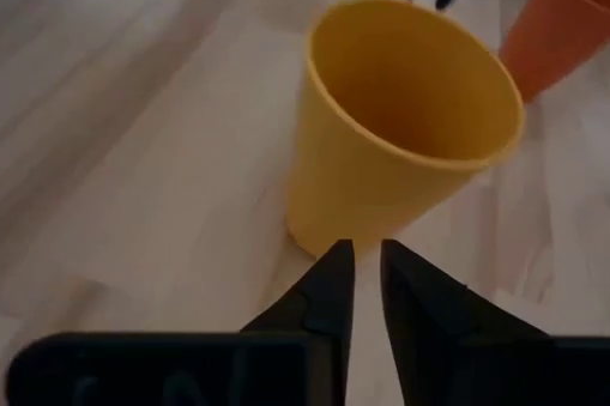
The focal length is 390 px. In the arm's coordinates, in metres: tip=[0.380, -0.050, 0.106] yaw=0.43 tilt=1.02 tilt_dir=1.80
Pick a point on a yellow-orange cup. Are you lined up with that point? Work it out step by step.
Yellow-orange cup: at (411, 114)
Spot straight below the gripper: (292, 358)
Gap right in the picture ~ 0.036 m
Gap up in the picture ~ 0.098 m
Picture right, in the arm's axes = (cos(yaw), sin(yaw)) = (cos(0.43), sin(0.43)) = (0.909, 0.417)
Picture up, in the arm's axes = (-sin(yaw), cos(yaw)) = (-0.417, 0.909)
Move = gap right * picture right + gap up * picture up = 0.036 * (0.909, 0.417) + 0.098 * (-0.417, 0.909) = (-0.008, 0.104) m
Goal = tip + move = (0.380, -0.050) + (-0.008, 0.104) = (0.372, 0.054) m
Distance to move = sqrt((-0.008)**2 + 0.104**2) = 0.104 m
Lined up (within 0.02 m)? 0.104 >= 0.02, so no
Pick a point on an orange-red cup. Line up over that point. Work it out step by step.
Orange-red cup: at (584, 6)
Spot straight below the gripper: (292, 358)
Gap right in the picture ~ 0.180 m
Gap up in the picture ~ 0.231 m
Picture right, in the arm's axes = (cos(yaw), sin(yaw)) = (cos(0.43), sin(0.43)) = (0.909, 0.417)
Picture up, in the arm's axes = (-sin(yaw), cos(yaw)) = (-0.417, 0.909)
Move = gap right * picture right + gap up * picture up = 0.180 * (0.909, 0.417) + 0.231 * (-0.417, 0.909) = (0.067, 0.285) m
Goal = tip + move = (0.380, -0.050) + (0.067, 0.285) = (0.447, 0.235) m
Distance to move = sqrt(0.067**2 + 0.285**2) = 0.293 m
Lined up before the move (within 0.02 m)? 0.293 >= 0.02, so no
